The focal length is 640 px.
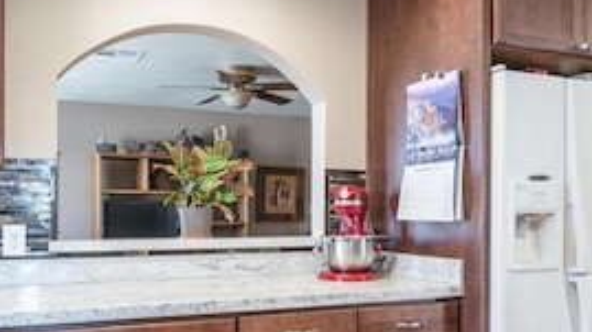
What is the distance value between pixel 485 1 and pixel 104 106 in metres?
5.46

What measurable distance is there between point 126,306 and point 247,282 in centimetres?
67

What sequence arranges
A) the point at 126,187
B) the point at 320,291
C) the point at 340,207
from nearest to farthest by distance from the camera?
the point at 320,291 → the point at 340,207 → the point at 126,187

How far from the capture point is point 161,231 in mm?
6898

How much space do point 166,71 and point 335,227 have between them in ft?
10.2

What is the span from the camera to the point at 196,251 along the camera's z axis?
2653 millimetres

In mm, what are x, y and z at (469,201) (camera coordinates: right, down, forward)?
(636, 136, 2389)

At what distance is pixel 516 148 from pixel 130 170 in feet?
17.6

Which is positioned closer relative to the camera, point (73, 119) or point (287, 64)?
point (287, 64)

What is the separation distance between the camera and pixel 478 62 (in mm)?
2375

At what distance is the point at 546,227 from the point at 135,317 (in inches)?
59.7

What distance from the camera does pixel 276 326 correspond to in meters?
2.09

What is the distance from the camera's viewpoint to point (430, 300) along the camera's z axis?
2.38 meters

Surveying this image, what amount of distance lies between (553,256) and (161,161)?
17.2ft

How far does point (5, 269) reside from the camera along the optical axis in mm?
2288

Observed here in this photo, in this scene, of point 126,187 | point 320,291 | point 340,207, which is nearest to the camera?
point 320,291

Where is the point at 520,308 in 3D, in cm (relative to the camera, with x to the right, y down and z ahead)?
(81, 52, 231)

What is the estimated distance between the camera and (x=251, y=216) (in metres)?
7.49

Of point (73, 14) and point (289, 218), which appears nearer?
point (73, 14)

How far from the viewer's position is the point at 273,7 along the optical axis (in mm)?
2884

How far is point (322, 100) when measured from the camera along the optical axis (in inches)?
116

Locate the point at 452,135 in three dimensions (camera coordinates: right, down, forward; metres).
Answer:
(0.58, -0.11, 2.45)

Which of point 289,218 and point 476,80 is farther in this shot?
point 289,218
